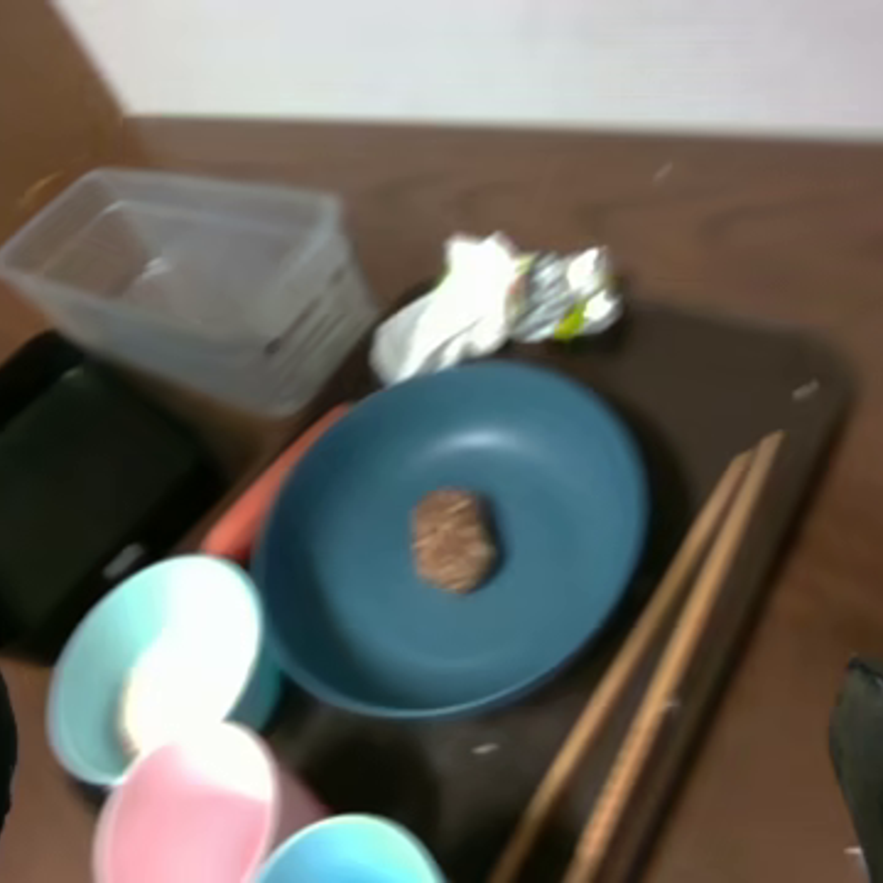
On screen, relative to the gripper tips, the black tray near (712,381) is higher.
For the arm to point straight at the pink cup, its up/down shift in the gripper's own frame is 19.9 cm down.
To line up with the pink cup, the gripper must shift left.
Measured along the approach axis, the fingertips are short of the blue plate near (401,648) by 25.7 cm.
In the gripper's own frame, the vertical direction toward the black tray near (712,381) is down.
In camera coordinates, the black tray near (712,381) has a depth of 45.3 cm.
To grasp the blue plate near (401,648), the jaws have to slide left.
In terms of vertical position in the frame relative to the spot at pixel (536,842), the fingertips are further up.
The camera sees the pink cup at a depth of 32.3 cm.
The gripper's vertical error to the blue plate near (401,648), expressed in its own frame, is 19.9 cm down.
